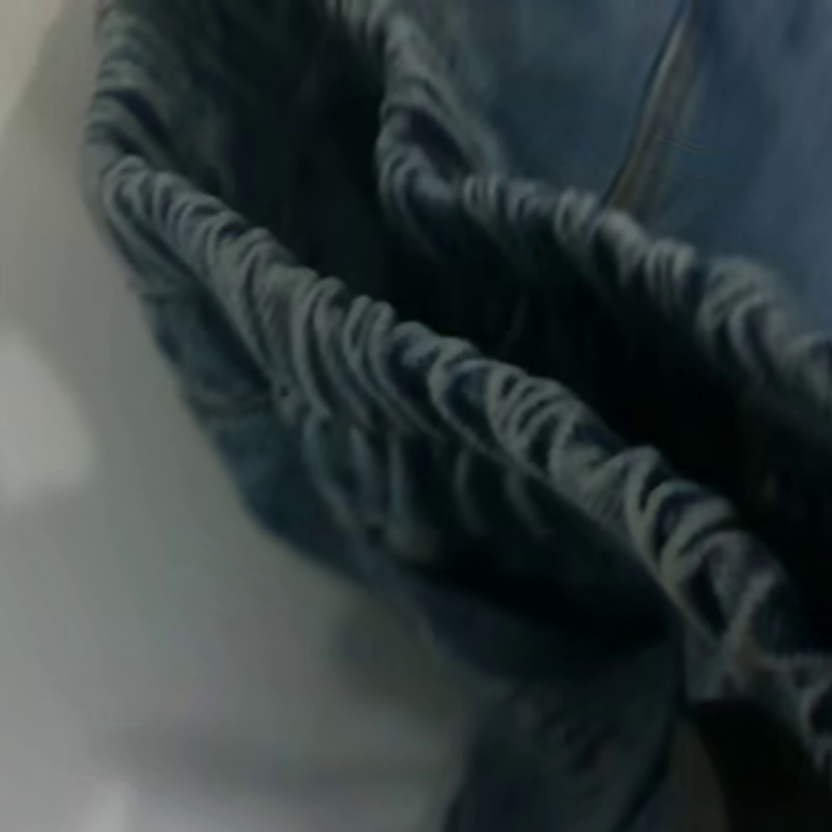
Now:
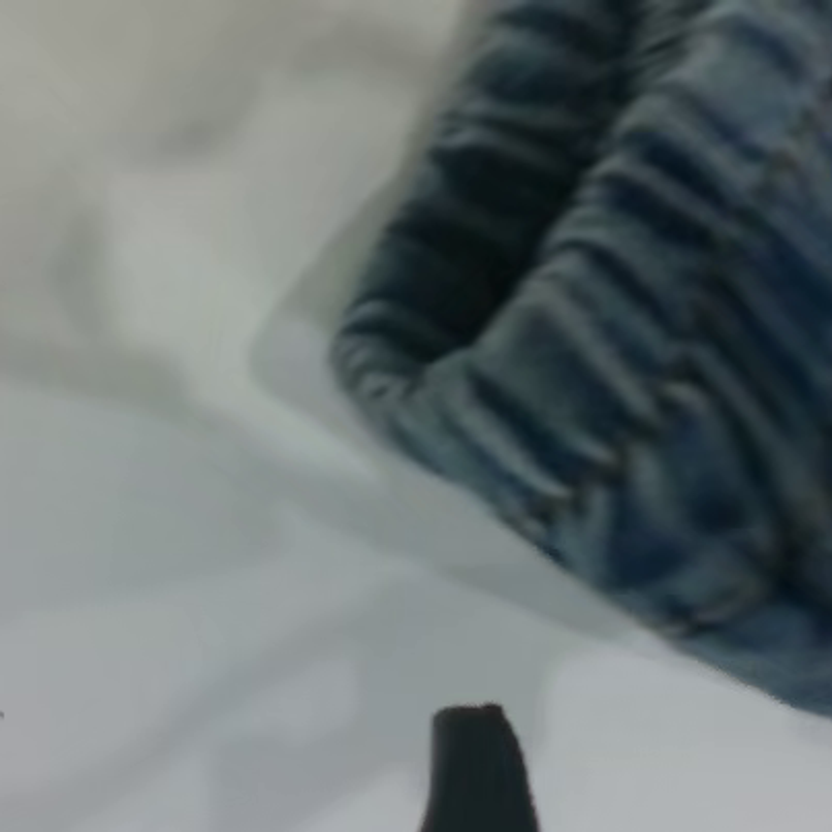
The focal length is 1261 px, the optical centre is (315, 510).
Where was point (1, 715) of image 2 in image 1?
out of view
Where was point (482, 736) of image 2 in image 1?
on the gripper
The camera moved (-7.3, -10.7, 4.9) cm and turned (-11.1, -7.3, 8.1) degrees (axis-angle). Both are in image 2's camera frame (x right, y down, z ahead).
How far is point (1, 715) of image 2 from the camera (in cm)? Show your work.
Same point in image 1: out of view, so can't triangulate
Depth by eye ≈ 14.0 cm
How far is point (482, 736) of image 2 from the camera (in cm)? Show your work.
Same point in image 1: it moves with the camera, so can't triangulate
Depth by eye ≈ 11.8 cm
